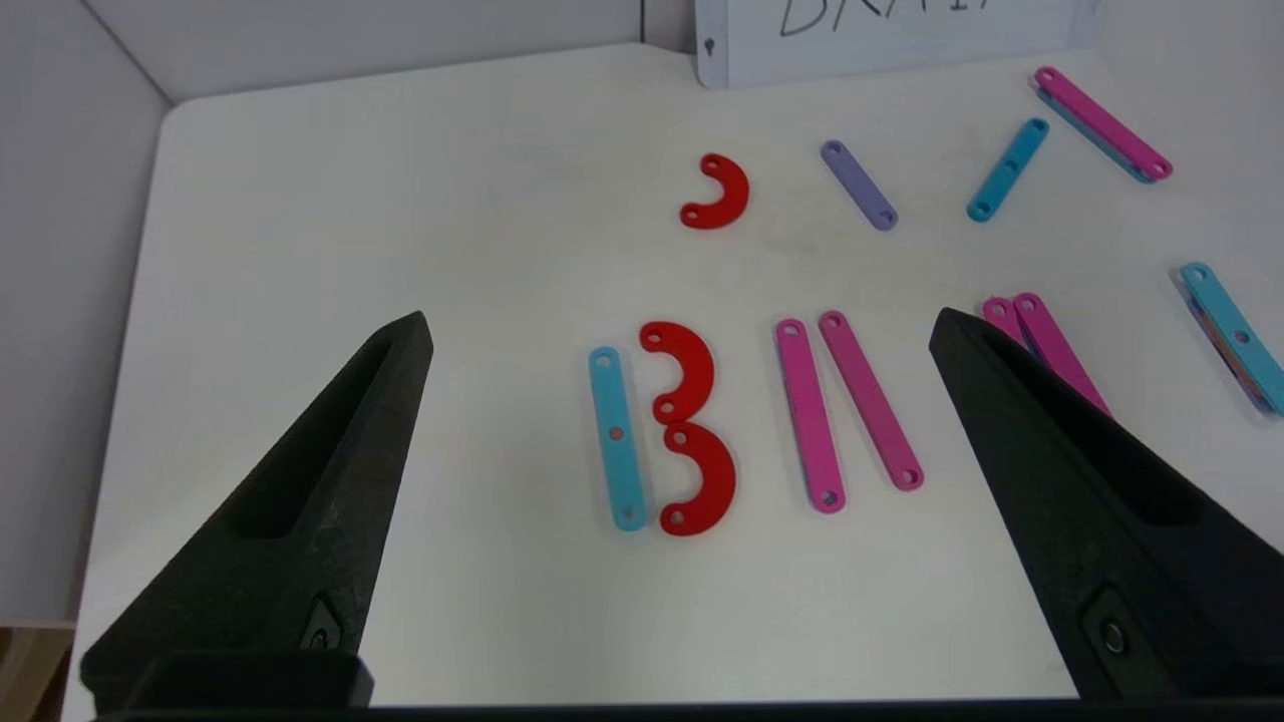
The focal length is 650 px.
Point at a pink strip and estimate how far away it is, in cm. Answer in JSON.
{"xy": [836, 329], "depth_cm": 43.8}
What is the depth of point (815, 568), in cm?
37.9
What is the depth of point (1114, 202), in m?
0.485
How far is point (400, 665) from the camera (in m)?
0.360
